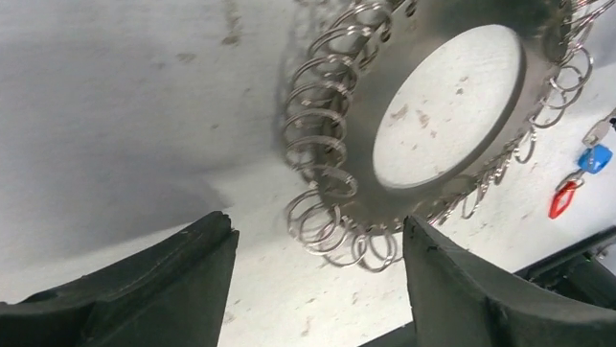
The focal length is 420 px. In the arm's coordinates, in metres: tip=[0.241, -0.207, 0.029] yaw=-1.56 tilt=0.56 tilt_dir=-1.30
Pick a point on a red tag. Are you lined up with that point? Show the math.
Red tag: at (561, 199)
Going straight down, the gripper lands at: (287, 181)
Gap right in the picture ≈ 0.243 m
Gap up in the picture ≈ -0.137 m
Picture right, in the arm's axes = (cos(yaw), sin(yaw)) = (cos(-1.56), sin(-1.56)) = (0.011, -1.000)
Picture up, in the arm's axes = (-sin(yaw), cos(yaw)) = (1.000, 0.011)
Move = gap right × picture right + gap up × picture up = 0.243 × (0.011, -1.000) + (-0.137) × (1.000, 0.011) = (-0.134, -0.245) m
Target = tip + move = (0.241, -0.207) + (-0.134, -0.245) = (0.107, -0.452) m
Distance to move = √((-0.134)² + (-0.245)²) = 0.279 m
Lined up (within 0.02 m)? 0.279 ≥ 0.02, so no
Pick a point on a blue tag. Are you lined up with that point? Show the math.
Blue tag: at (593, 161)
Going straight down, the gripper lands at: (287, 181)
Gap right in the picture ≈ 0.252 m
Gap up in the picture ≈ -0.096 m, ignoring height (the point only appears above the landing spot because of the viewpoint)
Picture right, in the arm's axes = (cos(yaw), sin(yaw)) = (cos(-1.56), sin(-1.56)) = (0.011, -1.000)
Picture up, in the arm's axes = (-sin(yaw), cos(yaw)) = (1.000, 0.011)
Move = gap right × picture right + gap up × picture up = 0.252 × (0.011, -1.000) + (-0.096) × (1.000, 0.011) = (-0.093, -0.253) m
Target = tip + move = (0.241, -0.207) + (-0.093, -0.253) = (0.148, -0.460) m
Distance to move = √((-0.093)² + (-0.253)²) = 0.270 m
Lined up (within 0.02 m)? 0.270 ≥ 0.02, so no
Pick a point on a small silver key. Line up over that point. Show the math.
Small silver key: at (599, 130)
Going straight down, the gripper lands at: (287, 181)
Gap right in the picture ≈ 0.239 m
Gap up in the picture ≈ -0.063 m, ignoring height (the point only appears above the landing spot because of the viewpoint)
Picture right, in the arm's axes = (cos(yaw), sin(yaw)) = (cos(-1.56), sin(-1.56)) = (0.011, -1.000)
Picture up, in the arm's axes = (-sin(yaw), cos(yaw)) = (1.000, 0.011)
Move = gap right × picture right + gap up × picture up = 0.239 × (0.011, -1.000) + (-0.063) × (1.000, 0.011) = (-0.060, -0.240) m
Target = tip + move = (0.241, -0.207) + (-0.060, -0.240) = (0.181, -0.447) m
Distance to move = √((-0.060)² + (-0.240)²) = 0.247 m
Lined up to begin with (within 0.02 m)? 0.247 ≥ 0.02, so no
